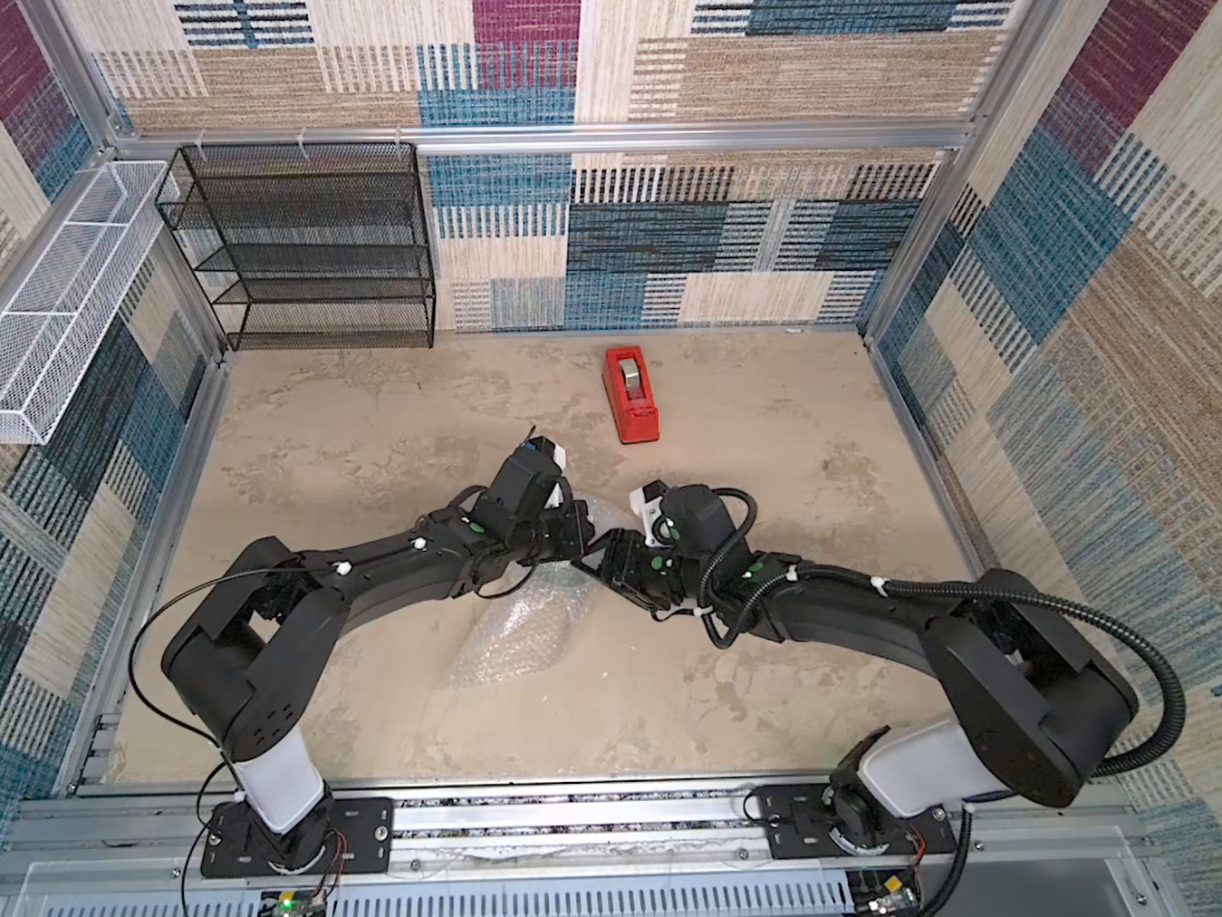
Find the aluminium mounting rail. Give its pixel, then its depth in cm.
(697, 838), 75.1 cm
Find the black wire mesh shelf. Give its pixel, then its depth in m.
(302, 246), 1.121 m
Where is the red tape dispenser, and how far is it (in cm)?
(624, 371), 108.0 cm
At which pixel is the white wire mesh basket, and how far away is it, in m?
(21, 377), 0.722 m
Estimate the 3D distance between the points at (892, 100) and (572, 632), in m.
0.834
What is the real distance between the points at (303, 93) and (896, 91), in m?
0.803
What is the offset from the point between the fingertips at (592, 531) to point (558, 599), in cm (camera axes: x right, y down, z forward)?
-4.7, 7.6, -4.3
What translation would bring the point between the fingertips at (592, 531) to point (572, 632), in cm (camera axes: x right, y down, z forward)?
-3.0, 12.0, -3.3
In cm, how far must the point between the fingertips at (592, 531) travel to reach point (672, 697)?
22.1
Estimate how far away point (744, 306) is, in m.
1.245
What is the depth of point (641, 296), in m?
1.222
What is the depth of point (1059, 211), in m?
0.832
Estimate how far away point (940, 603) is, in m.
0.502
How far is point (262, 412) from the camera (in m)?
1.133
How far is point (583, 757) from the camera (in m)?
0.803
